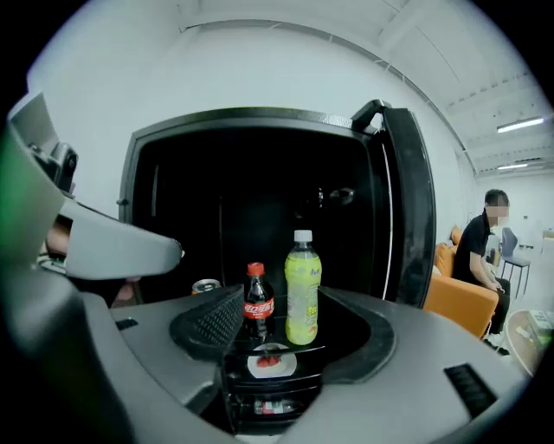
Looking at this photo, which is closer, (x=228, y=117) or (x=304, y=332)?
(x=228, y=117)

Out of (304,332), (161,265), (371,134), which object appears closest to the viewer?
(161,265)

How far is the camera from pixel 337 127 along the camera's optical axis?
0.448 ft

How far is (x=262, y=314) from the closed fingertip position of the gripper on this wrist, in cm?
14.9

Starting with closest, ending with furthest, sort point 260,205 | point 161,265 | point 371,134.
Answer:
point 161,265, point 371,134, point 260,205

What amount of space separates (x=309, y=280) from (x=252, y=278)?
0.098 m

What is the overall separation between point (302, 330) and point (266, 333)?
7.4 cm

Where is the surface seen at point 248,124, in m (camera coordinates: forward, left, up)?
(0.126, 0.034, 0.112)

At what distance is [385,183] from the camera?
0.463 feet

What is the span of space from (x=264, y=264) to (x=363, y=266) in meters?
0.343

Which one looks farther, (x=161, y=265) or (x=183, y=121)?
(x=183, y=121)

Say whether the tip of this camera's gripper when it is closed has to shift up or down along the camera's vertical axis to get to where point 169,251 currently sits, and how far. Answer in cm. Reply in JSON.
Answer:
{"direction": "up", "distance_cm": 3.3}

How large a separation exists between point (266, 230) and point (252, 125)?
34.4 cm

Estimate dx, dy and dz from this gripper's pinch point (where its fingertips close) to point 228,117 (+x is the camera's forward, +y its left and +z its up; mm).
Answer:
(17, 52, 176)

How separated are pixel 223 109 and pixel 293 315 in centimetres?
32.1

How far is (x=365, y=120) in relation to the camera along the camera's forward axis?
13.6 centimetres

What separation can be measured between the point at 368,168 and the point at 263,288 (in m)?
0.247

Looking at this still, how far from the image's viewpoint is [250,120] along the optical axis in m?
0.126

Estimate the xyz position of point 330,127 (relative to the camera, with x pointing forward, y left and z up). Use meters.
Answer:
(0.136, -0.064, 0.119)

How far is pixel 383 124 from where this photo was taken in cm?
11.7

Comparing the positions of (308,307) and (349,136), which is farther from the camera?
(308,307)

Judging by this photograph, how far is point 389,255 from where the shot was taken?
0.450ft

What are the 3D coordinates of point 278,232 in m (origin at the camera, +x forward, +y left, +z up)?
(0.448, 0.003, -0.035)

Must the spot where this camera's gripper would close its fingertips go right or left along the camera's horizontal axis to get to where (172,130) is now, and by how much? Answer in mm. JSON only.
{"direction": "left", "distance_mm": 127}

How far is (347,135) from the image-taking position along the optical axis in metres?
0.139

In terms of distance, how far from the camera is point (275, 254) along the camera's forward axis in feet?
1.477

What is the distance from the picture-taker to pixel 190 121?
119mm
